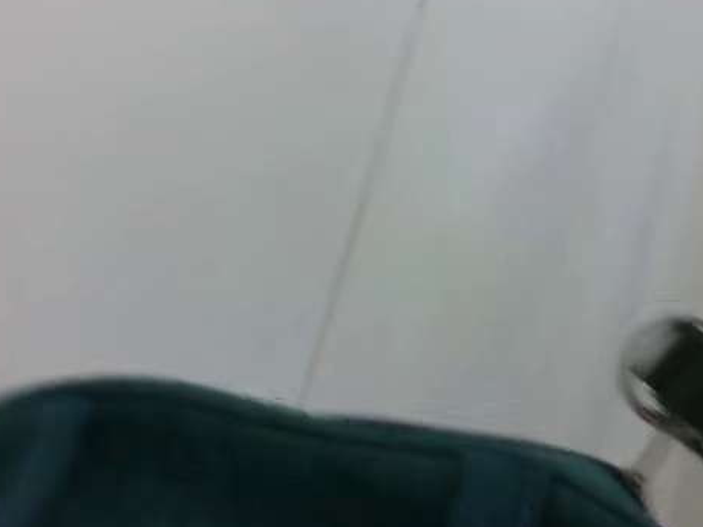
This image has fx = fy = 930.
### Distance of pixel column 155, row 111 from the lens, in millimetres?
I'd say 519 mm.

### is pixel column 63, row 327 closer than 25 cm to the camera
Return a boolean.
False

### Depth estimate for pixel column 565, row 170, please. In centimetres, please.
Around 95.6 cm.

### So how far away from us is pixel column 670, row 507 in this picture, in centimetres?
Close to 150.7 cm.

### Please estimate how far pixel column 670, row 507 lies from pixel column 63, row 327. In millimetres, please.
My estimate is 1266 mm.

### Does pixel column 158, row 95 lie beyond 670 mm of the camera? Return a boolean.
False

